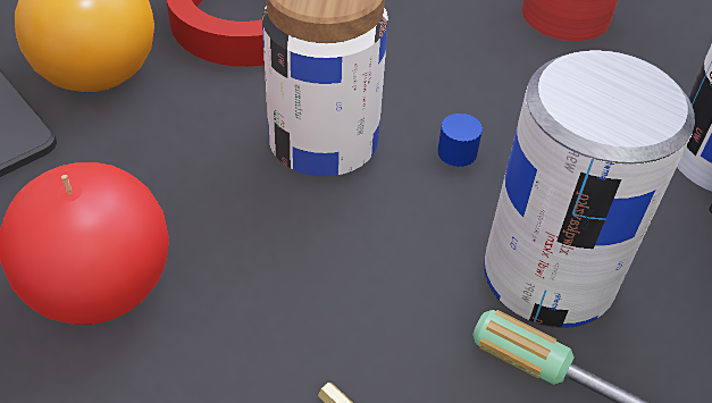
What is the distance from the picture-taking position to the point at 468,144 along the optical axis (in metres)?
0.465

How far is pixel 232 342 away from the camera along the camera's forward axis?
0.394 m

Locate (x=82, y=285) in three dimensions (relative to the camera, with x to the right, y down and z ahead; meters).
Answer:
(-0.118, 0.036, 0.353)

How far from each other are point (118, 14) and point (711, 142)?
1.093 feet

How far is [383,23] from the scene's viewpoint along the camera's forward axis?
41.4 cm

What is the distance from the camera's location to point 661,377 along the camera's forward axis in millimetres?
392

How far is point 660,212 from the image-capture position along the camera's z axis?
0.460 metres

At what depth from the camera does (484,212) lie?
1.493 ft

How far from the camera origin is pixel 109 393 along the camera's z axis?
37.4 cm

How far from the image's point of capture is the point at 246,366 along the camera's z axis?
386 millimetres

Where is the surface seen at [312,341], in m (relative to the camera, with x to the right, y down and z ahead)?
(-0.021, 0.067, 0.397)

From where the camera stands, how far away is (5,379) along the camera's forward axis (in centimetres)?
37.6

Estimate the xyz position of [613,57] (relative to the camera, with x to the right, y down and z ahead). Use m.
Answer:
(0.108, -0.061, 0.353)
